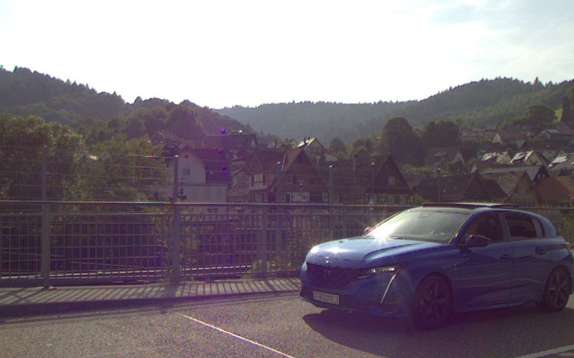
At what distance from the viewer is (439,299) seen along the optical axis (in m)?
7.52

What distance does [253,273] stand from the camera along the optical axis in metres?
11.6

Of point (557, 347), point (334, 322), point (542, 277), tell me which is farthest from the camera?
point (542, 277)

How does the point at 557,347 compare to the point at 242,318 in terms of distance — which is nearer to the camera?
the point at 557,347

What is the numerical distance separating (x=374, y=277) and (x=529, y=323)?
1.92 metres

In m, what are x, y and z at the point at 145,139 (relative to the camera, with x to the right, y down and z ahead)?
(-12.42, -3.31, 51.56)

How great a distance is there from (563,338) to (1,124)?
4786 cm

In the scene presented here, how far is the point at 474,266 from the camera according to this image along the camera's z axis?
301 inches

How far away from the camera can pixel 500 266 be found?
7.98 meters

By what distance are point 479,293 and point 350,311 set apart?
63.8 inches

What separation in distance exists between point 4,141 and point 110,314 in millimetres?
42193

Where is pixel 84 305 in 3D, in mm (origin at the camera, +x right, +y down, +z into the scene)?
(-2654, 1604, 7600)

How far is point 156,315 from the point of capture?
743 centimetres

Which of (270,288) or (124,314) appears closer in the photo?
(124,314)

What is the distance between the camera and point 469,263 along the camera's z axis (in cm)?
768

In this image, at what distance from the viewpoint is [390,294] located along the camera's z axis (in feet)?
25.4

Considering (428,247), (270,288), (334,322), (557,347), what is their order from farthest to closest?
(270,288)
(428,247)
(334,322)
(557,347)

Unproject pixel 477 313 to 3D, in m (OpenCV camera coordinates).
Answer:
(2.38, 1.64, 7.80)

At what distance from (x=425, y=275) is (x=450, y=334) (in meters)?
0.87

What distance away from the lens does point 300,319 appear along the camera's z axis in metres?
7.34

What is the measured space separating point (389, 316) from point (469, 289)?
1019 mm

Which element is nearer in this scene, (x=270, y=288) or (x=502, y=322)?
(x=502, y=322)

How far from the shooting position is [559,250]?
8.89 meters
